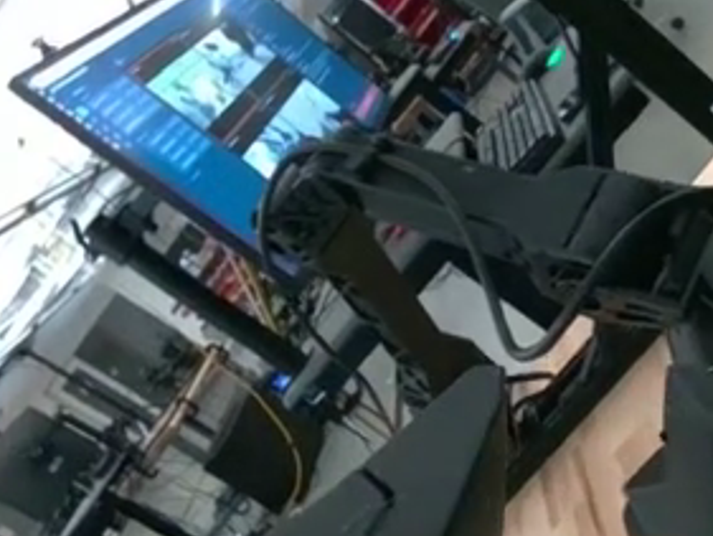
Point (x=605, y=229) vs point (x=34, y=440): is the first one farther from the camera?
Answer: No
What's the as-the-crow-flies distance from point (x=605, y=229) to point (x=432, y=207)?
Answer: 0.106 m
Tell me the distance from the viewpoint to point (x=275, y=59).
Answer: 1.504 m
